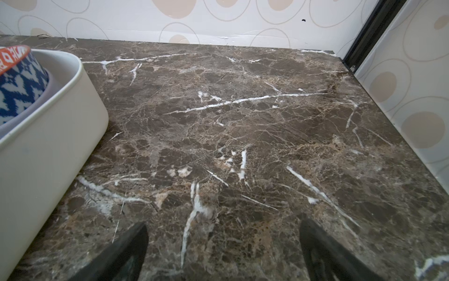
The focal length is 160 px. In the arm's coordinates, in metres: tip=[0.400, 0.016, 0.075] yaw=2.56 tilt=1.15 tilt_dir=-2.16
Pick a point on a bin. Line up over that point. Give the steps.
Bin: at (48, 146)
Spot straight below the gripper: (221, 245)
Error right in the picture ~ -0.152 m
Error up in the picture ~ 0.063 m
Picture right, in the arm's axes = (cos(yaw), sin(yaw)) = (cos(2.56), sin(2.56)) = (-0.836, 0.549)
Picture up, in the arm's axes = (-sin(yaw), cos(yaw)) = (-0.549, -0.836)
Move = error right * picture right + error up * picture up = -0.152 * (-0.836, 0.549) + 0.063 * (-0.549, -0.836) = (0.092, -0.136) m
Target = tip + move = (0.400, 0.016) + (0.092, -0.136) = (0.492, -0.120) m
Distance to move = sqrt(0.092**2 + (-0.136)**2) = 0.164 m
Lined up already (within 0.02 m)? 0.164 >= 0.02, so no
